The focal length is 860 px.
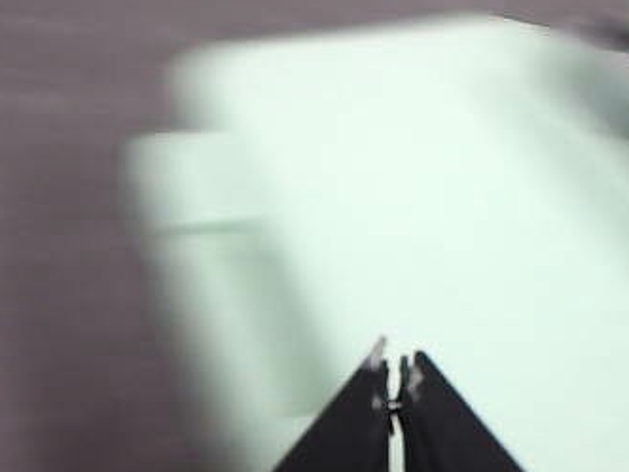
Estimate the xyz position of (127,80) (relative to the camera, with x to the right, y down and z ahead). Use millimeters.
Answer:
(-99, -83, 466)

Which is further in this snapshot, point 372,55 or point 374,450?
point 372,55

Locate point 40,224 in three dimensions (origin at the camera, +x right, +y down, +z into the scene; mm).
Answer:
(-117, -6, 386)

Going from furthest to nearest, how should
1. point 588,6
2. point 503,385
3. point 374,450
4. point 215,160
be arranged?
point 588,6, point 215,160, point 503,385, point 374,450

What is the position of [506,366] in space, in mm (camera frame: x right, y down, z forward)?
(53, 36, 235)

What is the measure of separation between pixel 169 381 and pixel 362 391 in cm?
23.5

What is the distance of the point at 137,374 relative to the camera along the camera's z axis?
333 millimetres

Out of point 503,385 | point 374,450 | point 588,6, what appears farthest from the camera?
point 588,6

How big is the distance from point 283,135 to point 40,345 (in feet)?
0.410

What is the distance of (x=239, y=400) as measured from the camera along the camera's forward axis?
24.2 centimetres

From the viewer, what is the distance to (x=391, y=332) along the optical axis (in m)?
0.242

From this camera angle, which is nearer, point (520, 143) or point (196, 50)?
point (520, 143)

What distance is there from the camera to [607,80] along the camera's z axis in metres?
0.285

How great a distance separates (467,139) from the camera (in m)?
0.305

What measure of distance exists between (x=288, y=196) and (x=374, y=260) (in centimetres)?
3.8

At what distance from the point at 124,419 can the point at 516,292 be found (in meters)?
0.150

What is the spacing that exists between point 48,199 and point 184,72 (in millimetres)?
117

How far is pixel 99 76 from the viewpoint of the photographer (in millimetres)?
467

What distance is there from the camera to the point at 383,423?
0.104 m

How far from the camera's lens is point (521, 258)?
0.263m

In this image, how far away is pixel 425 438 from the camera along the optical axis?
0.312 ft

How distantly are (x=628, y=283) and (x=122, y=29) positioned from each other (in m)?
0.346

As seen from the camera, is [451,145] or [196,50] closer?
[451,145]
